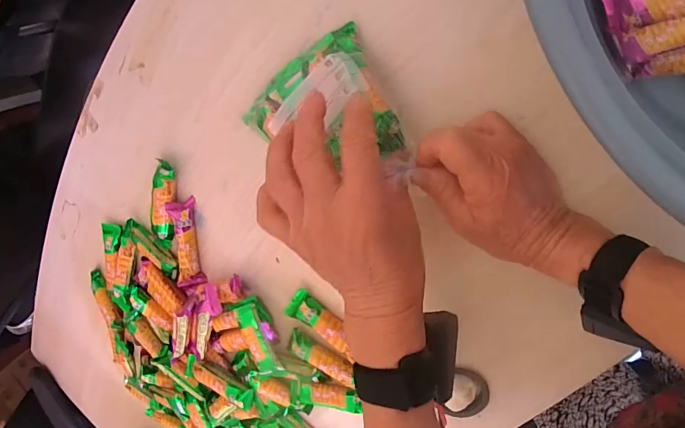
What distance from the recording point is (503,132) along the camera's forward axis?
298 millimetres

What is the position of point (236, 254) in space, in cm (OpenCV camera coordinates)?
(-10.6, 3.6, 44.2)

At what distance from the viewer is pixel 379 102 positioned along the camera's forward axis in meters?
0.302

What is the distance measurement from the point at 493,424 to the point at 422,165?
27.4 cm

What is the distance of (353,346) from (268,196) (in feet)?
0.376

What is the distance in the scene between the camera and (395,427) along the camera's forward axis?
273 millimetres

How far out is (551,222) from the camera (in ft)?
0.914

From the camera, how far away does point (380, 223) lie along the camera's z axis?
26.5cm

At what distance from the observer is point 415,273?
0.281 meters

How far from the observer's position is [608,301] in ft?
0.791

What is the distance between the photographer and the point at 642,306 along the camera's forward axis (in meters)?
0.219

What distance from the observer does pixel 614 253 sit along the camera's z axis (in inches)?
9.59

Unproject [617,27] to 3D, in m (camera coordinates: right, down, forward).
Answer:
(0.170, -0.140, 0.247)

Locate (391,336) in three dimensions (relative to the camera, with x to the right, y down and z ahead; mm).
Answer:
(31, 78, 276)
